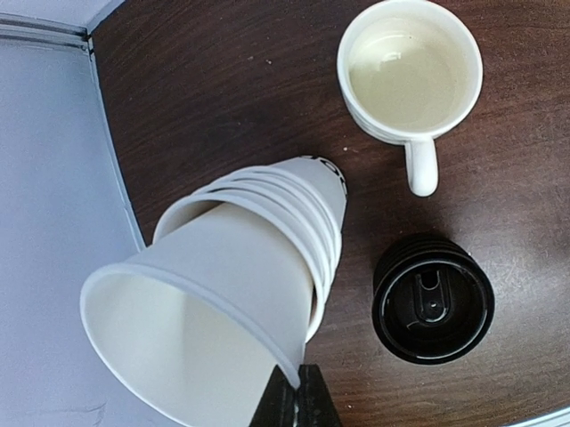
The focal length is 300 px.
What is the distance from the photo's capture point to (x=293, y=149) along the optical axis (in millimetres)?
273

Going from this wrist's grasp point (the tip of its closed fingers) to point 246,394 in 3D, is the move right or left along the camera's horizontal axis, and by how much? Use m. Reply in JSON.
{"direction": "left", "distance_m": 0.022}

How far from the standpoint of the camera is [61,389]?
0.24m

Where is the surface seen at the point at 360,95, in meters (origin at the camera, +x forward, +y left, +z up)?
(0.234, -0.057, 0.107)

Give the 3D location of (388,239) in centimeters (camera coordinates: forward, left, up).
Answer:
(26.9, -8.9, -1.6)

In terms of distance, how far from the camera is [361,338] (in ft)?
1.00

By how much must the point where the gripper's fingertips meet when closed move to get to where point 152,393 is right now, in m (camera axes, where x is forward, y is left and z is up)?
(0.015, 0.063, -0.023)

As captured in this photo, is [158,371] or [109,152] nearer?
[158,371]

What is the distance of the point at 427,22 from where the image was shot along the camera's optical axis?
14.9 cm

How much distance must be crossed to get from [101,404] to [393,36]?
51.6cm

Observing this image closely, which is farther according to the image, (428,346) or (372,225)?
(372,225)

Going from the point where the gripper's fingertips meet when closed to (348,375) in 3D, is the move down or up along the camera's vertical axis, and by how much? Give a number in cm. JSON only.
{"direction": "down", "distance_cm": 13.1}

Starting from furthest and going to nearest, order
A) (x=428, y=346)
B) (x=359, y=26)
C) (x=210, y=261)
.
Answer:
(x=428, y=346) → (x=359, y=26) → (x=210, y=261)

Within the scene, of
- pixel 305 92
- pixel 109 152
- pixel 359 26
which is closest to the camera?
pixel 359 26

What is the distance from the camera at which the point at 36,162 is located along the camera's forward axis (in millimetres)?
275

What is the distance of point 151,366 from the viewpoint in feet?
0.38

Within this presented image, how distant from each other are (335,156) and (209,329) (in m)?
0.18

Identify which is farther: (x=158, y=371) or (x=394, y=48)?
(x=394, y=48)

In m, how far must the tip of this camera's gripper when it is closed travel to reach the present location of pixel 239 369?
0.04

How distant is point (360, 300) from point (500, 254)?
0.487 ft

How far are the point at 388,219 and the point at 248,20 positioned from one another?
0.24 meters

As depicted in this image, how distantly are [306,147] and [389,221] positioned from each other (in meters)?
0.10

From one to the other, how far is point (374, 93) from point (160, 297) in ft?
0.73

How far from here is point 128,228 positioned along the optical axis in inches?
15.82

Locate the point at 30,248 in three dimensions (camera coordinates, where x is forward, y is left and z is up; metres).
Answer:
(0.255, 0.304, -0.030)

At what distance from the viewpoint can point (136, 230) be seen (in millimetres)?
373

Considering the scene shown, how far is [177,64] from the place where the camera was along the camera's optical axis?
0.28m
